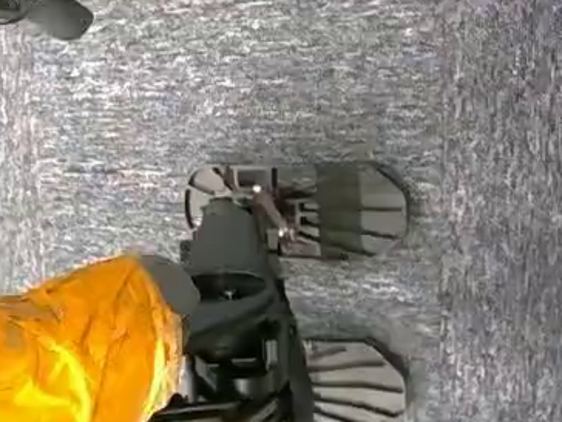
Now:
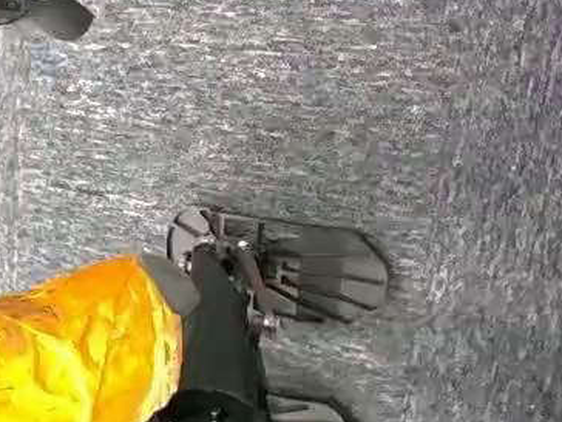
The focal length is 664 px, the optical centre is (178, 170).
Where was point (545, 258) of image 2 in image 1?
[561, 157]
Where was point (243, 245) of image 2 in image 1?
[259, 190]
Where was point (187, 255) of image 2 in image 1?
[205, 210]
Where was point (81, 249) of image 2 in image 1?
[103, 229]
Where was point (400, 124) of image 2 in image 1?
[397, 49]
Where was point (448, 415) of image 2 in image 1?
[488, 335]
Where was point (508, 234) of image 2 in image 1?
[520, 139]
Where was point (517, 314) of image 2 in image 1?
[542, 219]
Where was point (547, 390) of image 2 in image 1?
out of view
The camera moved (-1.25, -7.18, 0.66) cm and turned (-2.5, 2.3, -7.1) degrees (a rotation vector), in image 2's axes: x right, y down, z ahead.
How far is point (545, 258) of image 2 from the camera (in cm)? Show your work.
Match in image 1: (561, 157)
Lens distortion: small
With the camera's turn undone = (561, 157) rotated by (2.5, -2.3, 7.1) degrees = (527, 173)
Disparity in y = 173 - 258 = -85 px
Pixels from centre = 173 - 170 = 3 px
Depth = (focal length * move down - pixels from centre * move ahead) / disparity = (664 * (-7.18) - 3 * 0.66) / (-85) = (-4767.52 - 1.98) / (-85) = -4769.5 / (-85) = 56.1 cm
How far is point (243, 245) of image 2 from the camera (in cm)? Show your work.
Match in image 1: (259, 190)
Lens distortion: small
With the camera's turn undone = (259, 190) rotated by (2.5, -2.3, 7.1) degrees = (231, 169)
Disparity in y = 169 - 245 = -76 px
Pixels from centre = 169 - 170 = -1 px
Depth = (focal length * move down - pixels from centre * move ahead) / disparity = (664 * (-7.18) - (-1) * 0.66) / (-76) = (-4767.52 - (-0.66)) / (-76) = -4766.86 / (-76) = 62.7 cm
